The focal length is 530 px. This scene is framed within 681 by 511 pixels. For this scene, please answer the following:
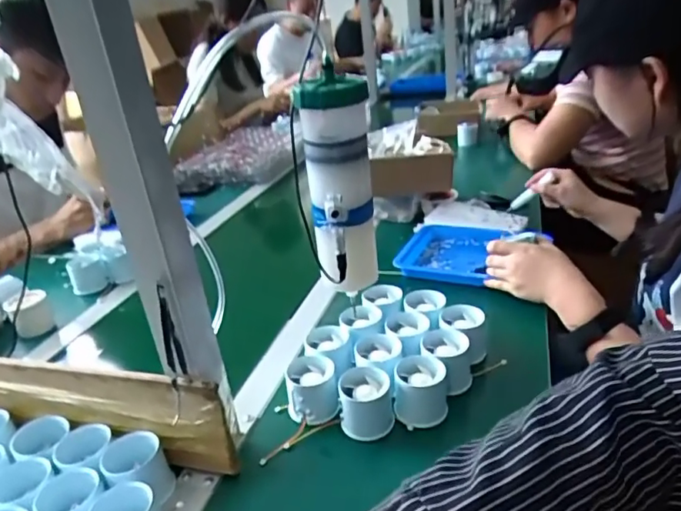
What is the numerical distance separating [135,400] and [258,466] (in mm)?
135

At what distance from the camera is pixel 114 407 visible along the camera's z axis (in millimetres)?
514

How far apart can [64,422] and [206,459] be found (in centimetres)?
16.2

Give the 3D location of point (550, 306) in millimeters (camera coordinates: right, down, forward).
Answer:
(268, 65, 676)

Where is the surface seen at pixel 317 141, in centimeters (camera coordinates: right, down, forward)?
(-1.9, -9.4, 43.5)

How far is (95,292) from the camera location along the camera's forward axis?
3.066ft

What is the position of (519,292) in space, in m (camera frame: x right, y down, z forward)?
(0.237, 0.048, 0.701)

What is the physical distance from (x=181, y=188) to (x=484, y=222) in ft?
2.97

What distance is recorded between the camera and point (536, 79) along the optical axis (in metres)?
0.69

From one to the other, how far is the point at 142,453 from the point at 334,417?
189 mm

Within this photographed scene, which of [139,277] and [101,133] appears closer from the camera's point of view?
[101,133]

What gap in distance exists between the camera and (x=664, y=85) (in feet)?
1.80

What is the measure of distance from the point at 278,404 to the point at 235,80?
79.73 inches

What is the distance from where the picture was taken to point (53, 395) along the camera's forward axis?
539 millimetres

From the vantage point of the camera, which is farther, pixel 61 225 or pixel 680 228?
pixel 61 225

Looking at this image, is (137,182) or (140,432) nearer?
(137,182)

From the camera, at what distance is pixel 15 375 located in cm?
54.5

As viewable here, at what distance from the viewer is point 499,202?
1096mm

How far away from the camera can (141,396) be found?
19.63 inches

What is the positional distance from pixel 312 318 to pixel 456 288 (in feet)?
0.73

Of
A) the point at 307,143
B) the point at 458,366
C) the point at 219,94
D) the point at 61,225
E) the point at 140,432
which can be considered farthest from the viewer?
the point at 219,94

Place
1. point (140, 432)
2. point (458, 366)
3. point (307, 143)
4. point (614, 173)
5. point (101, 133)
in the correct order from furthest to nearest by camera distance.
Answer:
point (614, 173) → point (458, 366) → point (140, 432) → point (307, 143) → point (101, 133)

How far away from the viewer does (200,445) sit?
0.50 m
